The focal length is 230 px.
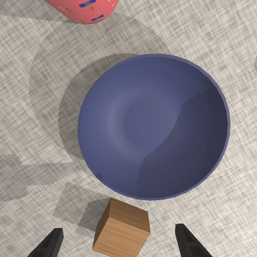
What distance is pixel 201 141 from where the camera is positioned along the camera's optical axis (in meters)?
0.27

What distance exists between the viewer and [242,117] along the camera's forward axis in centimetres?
27.9

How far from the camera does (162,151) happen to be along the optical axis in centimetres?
28.6

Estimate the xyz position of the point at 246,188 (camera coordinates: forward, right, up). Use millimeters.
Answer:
(307, 162, -82)

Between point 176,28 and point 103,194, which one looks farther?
point 103,194

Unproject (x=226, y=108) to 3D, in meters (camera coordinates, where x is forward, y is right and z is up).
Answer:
(0.232, 0.101, 0.021)

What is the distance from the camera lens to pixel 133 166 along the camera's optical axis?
0.28 metres

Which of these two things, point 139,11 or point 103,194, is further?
point 103,194

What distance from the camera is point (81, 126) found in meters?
0.24

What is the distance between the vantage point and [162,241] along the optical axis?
13.00 inches

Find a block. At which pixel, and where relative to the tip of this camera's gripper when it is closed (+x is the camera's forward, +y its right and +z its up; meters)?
(121, 230), offset (0.112, -0.002, -0.050)

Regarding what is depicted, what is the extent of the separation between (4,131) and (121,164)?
14.8 cm

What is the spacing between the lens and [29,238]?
32.7 centimetres

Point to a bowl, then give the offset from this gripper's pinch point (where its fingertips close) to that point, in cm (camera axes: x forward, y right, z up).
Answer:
[153,127], offset (11.5, 3.8, 7.4)

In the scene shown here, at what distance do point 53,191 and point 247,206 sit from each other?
10.55 inches

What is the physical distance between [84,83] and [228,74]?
0.17m

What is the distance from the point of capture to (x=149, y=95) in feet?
0.87

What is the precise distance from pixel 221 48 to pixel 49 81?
0.20 m
